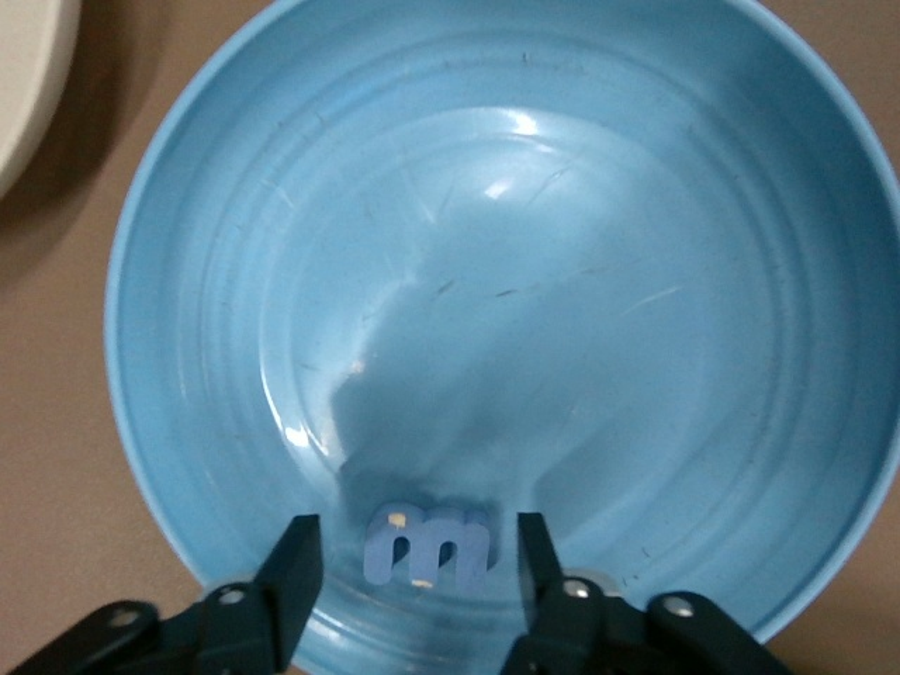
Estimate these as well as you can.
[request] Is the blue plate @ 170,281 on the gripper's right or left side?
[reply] left
